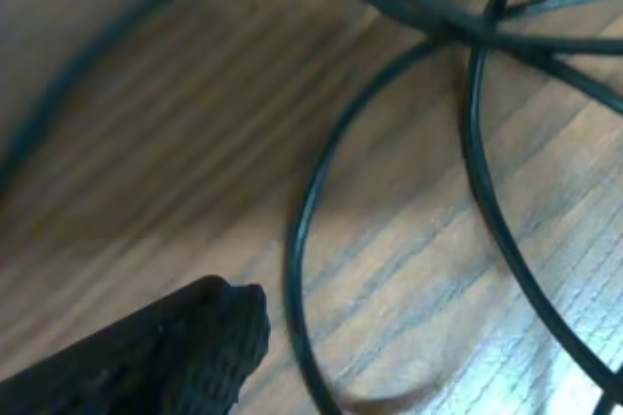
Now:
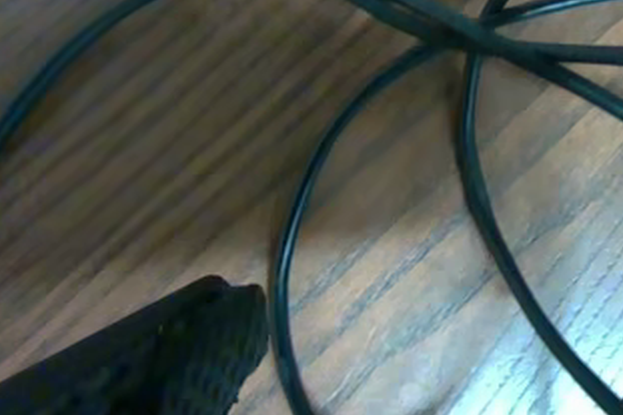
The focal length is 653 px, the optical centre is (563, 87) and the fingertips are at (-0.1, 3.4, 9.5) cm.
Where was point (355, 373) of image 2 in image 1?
[366, 349]
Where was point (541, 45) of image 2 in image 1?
[542, 41]
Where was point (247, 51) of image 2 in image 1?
[264, 45]
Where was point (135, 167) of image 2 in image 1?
[162, 153]
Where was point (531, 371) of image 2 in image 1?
[533, 351]
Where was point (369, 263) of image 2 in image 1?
[380, 245]
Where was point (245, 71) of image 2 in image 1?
[262, 64]
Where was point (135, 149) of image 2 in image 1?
[162, 136]
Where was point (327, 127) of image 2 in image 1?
[338, 118]
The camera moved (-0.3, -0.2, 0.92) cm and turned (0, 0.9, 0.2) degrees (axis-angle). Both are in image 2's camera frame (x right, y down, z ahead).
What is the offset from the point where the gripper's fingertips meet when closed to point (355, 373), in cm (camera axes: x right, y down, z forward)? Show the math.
Same point in image 1: (366, 349)
Lens distortion: small
Corrected for the turn = (366, 349) rotated by (0, -0.9, -0.2) degrees = (356, 351)
Parallax in y = 351 - 373 = -22 px
Pixels from centre = 351 - 87 = 264 px
Depth = (focal length * move down - pixels from centre * move ahead) / parallax = (653 * (-0.2) - 264 * 0.92) / (-22) = (-130.6 - 242.88) / (-22) = -373.48 / (-22) = 17.0 cm
Right of the camera = (x - centre x) * depth / focal length = (355 - 563) * 17.0 / 653 = -5.4 cm
Down from the camera = (y - centre y) * depth / focal length = (373 - 87) * 17.0 / 653 = 7.4 cm
From the fingertips = (right, down, depth) - fingertips = (-5.4, 7.4, 17.0) - (-0.1, 3.4, 9.5) = (-5.3, 4.0, 7.5) cm
Would closing now pinch that exact spot? no
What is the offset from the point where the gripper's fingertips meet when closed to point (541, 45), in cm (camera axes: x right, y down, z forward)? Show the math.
Same point in image 1: (542, 41)
Lens distortion: small
Corrected for the turn = (542, 41) rotated by (0, -0.9, -0.2) degrees = (532, 41)
Parallax in x = 532 - 541 = -9 px, too small to triangulate
Estimated depth ≈ 18.7 cm
Right of the camera = (x - centre x) * depth / focal length = (541 - 563) * 18.7 / 653 = -0.6 cm
Down from the camera = (y - centre y) * depth / focal length = (45 - 87) * 18.7 / 653 = -1.2 cm
From the fingertips = (right, down, depth) - fingertips = (-0.6, -1.2, 18.7) - (-0.1, 3.4, 9.5) = (-0.5, -4.6, 9.2) cm
Would closing now pinch that exact spot? no
